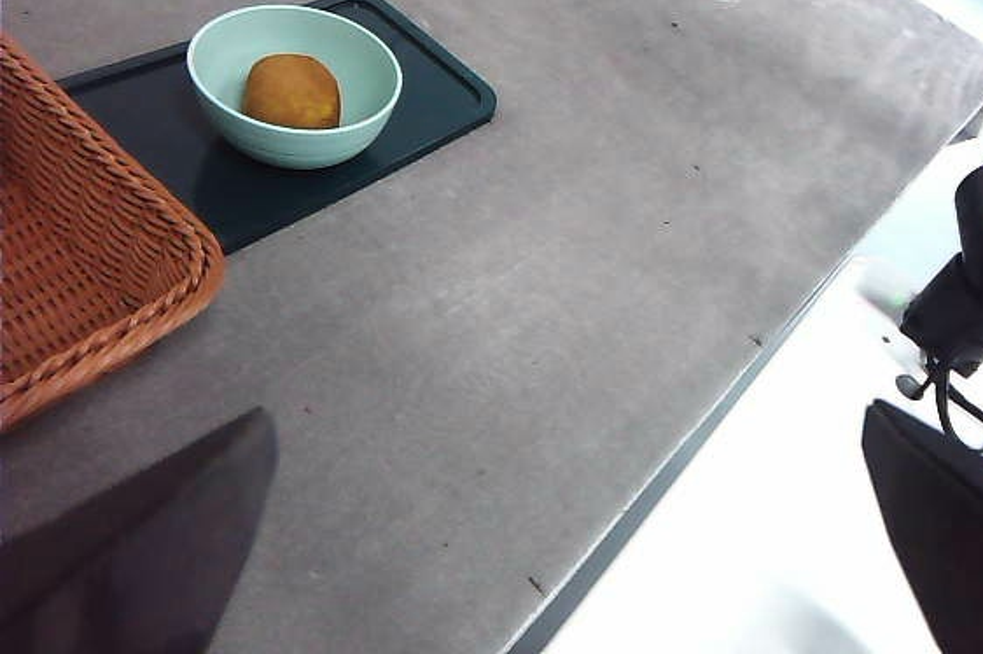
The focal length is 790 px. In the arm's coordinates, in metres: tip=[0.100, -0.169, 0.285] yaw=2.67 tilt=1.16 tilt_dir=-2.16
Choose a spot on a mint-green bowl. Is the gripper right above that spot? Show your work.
Mint-green bowl: pixel (350, 130)
Going straight down, the gripper lands: below the picture
Offset right in the picture ~ -0.082 m
Offset up in the picture ~ 0.307 m
Picture right, in the arm's axes = (cos(yaw), sin(yaw)) = (cos(2.67), sin(2.67)) = (-0.891, 0.454)
Picture up, in the arm's axes = (-sin(yaw), cos(yaw)) = (-0.454, -0.891)
Move = offset right * picture right + offset up * picture up = -0.082 * (-0.891, 0.454) + 0.307 * (-0.454, -0.891) = (-0.066, -0.311) m
Goal = tip + move = (0.100, -0.169) + (-0.066, -0.311) = (0.034, -0.480) m
Length of the move = sqrt((-0.066)**2 + (-0.311)**2) = 0.318 m
Lined up (within 0.02 m)? 0.318 >= 0.02, so no
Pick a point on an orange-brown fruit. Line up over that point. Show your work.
Orange-brown fruit: pixel (291, 91)
Going straight down, the gripper lands: below the picture
Offset right in the picture ~ -0.121 m
Offset up in the picture ~ 0.330 m
Picture right, in the arm's axes = (cos(yaw), sin(yaw)) = (cos(2.67), sin(2.67)) = (-0.891, 0.454)
Picture up, in the arm's axes = (-sin(yaw), cos(yaw)) = (-0.454, -0.891)
Move = offset right * picture right + offset up * picture up = -0.121 * (-0.891, 0.454) + 0.330 * (-0.454, -0.891) = (-0.042, -0.349) m
Goal = tip + move = (0.100, -0.169) + (-0.042, -0.349) = (0.058, -0.518) m
Length of the move = sqrt((-0.042)**2 + (-0.349)**2) = 0.352 m
Lined up before moving (within 0.02 m)? 0.352 >= 0.02, so no
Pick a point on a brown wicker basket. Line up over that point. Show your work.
Brown wicker basket: pixel (72, 254)
Going straight down, the gripper lands: below the picture
Offset right in the picture ~ -0.202 m
Offset up in the picture ~ 0.217 m
Picture right, in the arm's axes = (cos(yaw), sin(yaw)) = (cos(2.67), sin(2.67)) = (-0.891, 0.454)
Picture up, in the arm's axes = (-sin(yaw), cos(yaw)) = (-0.454, -0.891)
Move = offset right * picture right + offset up * picture up = -0.202 * (-0.891, 0.454) + 0.217 * (-0.454, -0.891) = (0.081, -0.285) m
Goal = tip + move = (0.100, -0.169) + (0.081, -0.285) = (0.181, -0.454) m
Length of the move = sqrt(0.081**2 + (-0.285)**2) = 0.296 m
Lined up before moving (within 0.02 m)? 0.296 >= 0.02, so no
